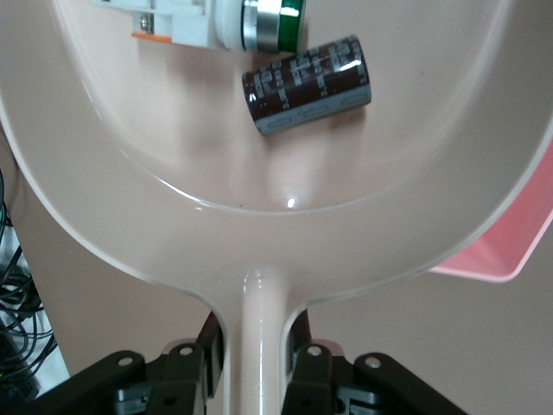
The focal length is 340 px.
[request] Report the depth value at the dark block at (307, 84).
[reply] It's 16.0 cm away.
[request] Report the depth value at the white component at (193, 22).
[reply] It's 14.7 cm away.
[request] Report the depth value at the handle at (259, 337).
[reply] It's 13.0 cm away.
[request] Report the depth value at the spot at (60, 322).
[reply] It's 51.3 cm away.
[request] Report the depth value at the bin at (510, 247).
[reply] It's 28.2 cm away.
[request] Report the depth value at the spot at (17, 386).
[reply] It's 58.4 cm away.
